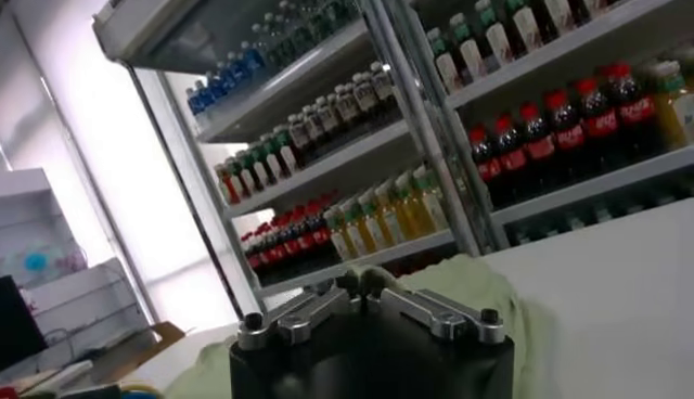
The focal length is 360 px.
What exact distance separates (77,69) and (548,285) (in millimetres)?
3308

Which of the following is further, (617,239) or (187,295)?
(187,295)

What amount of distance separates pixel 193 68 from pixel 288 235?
0.960 meters

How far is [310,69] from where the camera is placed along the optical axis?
119.9 cm

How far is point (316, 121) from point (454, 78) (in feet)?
1.573

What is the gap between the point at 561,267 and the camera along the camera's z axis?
395 millimetres

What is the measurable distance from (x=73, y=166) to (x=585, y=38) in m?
3.443

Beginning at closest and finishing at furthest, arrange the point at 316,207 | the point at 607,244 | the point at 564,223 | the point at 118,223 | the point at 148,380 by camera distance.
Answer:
the point at 607,244, the point at 148,380, the point at 564,223, the point at 316,207, the point at 118,223

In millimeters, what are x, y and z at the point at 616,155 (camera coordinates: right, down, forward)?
(654, -112, 867)

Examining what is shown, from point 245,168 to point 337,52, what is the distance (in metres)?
0.574

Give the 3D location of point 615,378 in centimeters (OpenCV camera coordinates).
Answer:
(16.9, 11.3, 22.5)

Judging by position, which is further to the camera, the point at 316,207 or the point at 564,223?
the point at 316,207

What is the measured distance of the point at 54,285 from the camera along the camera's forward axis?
8.530 ft

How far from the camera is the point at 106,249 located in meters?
2.884

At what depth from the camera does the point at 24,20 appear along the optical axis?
105.90 inches

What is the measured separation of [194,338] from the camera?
840 millimetres

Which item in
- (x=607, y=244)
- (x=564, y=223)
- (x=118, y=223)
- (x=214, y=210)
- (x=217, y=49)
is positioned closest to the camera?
(x=607, y=244)

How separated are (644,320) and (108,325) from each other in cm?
336.9

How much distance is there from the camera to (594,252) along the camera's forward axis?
1.289 feet

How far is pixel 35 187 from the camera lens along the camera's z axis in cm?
291.0

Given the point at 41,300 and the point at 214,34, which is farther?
the point at 41,300

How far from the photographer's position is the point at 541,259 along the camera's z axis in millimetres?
433

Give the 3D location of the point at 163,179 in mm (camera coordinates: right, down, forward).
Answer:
(-1314, -152, 2475)
